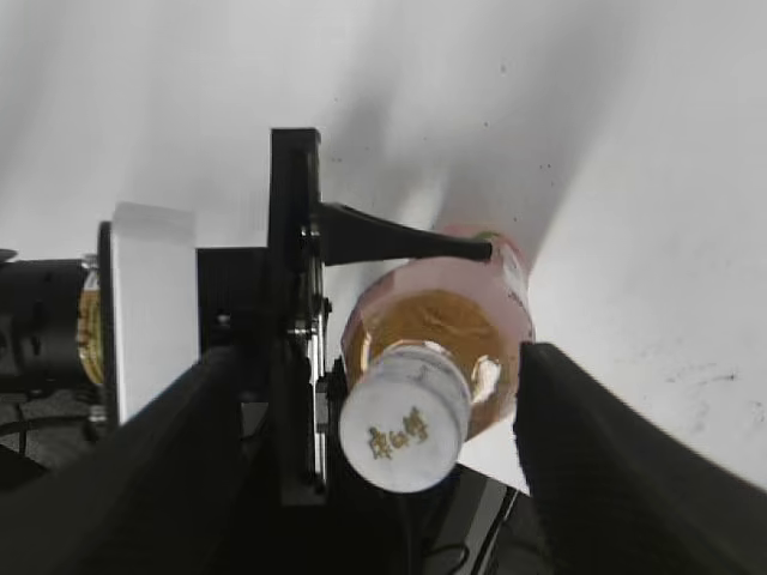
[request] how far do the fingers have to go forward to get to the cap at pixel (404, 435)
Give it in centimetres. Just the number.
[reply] 0.5
